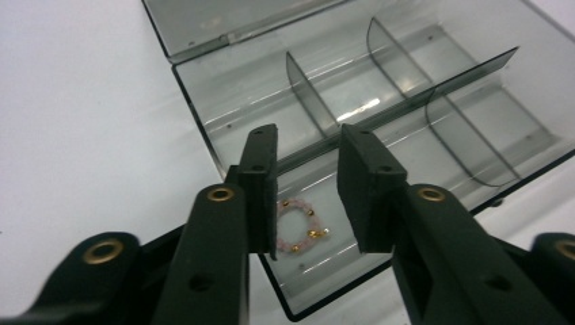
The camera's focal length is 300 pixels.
Q1. In this picture, how far from the camera is the surface at (274, 52), in centimeters? Leave out the unit.
A1. 17.2

Q2. How far into the scene is the surface at (395, 171), counting from the camera, in centimeters? Leave out the unit.
A2. 8.0

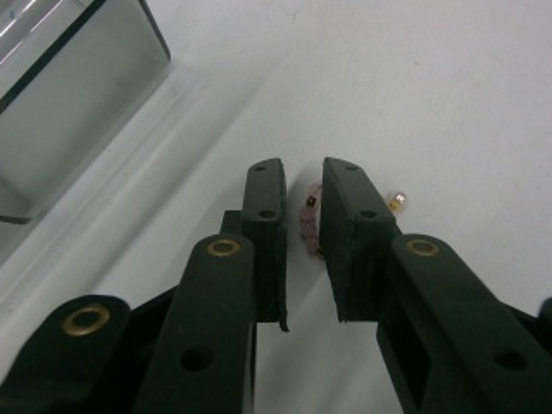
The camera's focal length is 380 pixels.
Q3. In this picture, how far from the camera is the surface at (471, 190), in centimeters? Leave out the unit.
A3. 11.3

Q4. How far into the scene is the surface at (202, 276), counting from the camera, in centimeters? Leave out the unit.
A4. 6.7

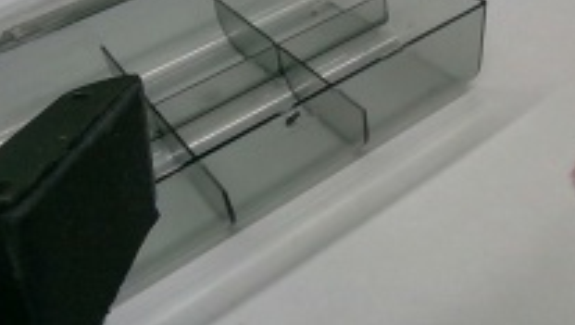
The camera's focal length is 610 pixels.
Q5. In this picture, how far from the camera is the surface at (468, 154), in centimeters? Leave out the unit.
A5. 23.1

Q6. How far into the scene is the surface at (448, 98), counting from the camera, in centimeters? Leave out the unit.
A6. 25.5

